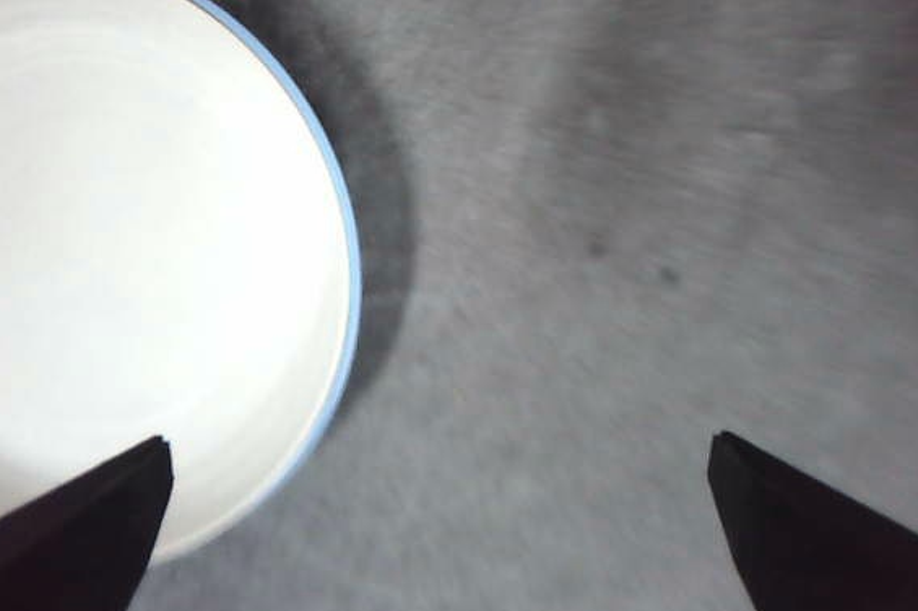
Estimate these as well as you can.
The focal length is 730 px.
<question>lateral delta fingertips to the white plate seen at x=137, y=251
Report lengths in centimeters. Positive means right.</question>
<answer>-10.6</answer>
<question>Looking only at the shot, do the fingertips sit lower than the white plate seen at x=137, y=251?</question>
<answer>yes</answer>
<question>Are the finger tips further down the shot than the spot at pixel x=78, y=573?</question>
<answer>no</answer>
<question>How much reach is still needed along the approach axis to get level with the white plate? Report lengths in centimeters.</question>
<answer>13.8</answer>
